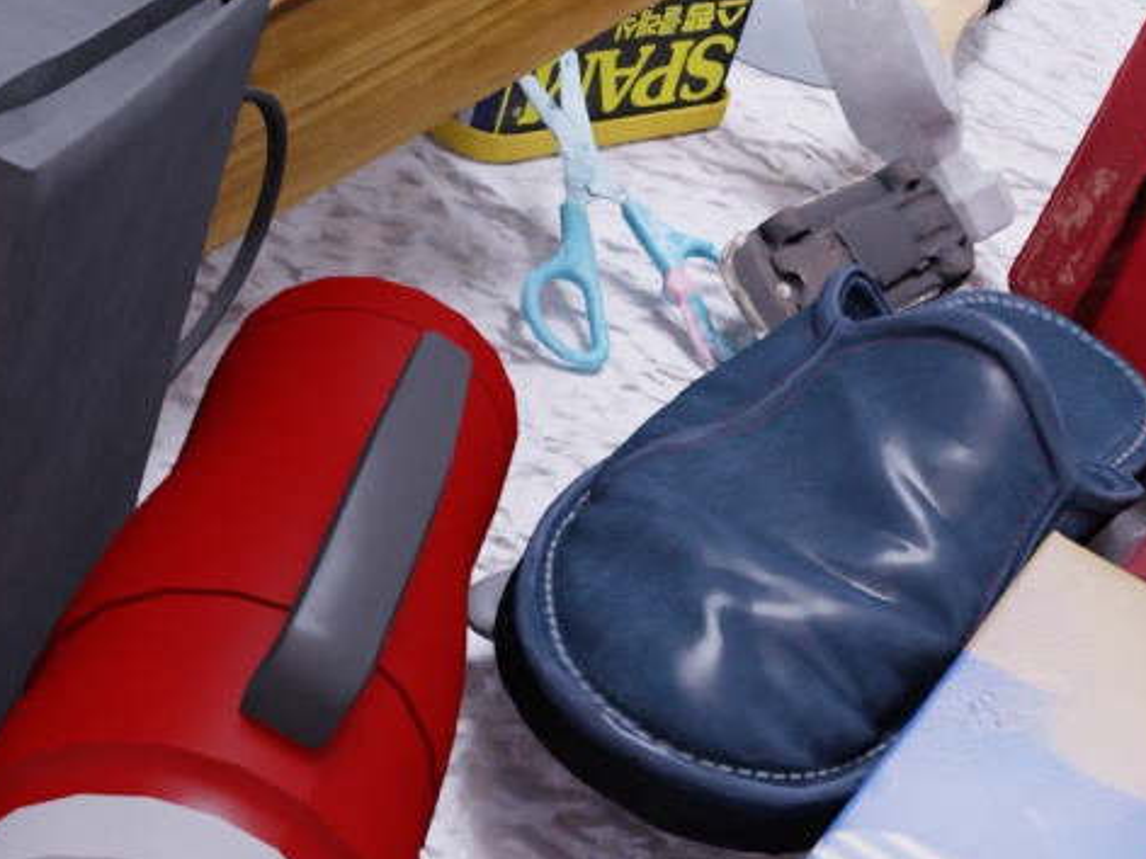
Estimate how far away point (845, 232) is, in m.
0.703
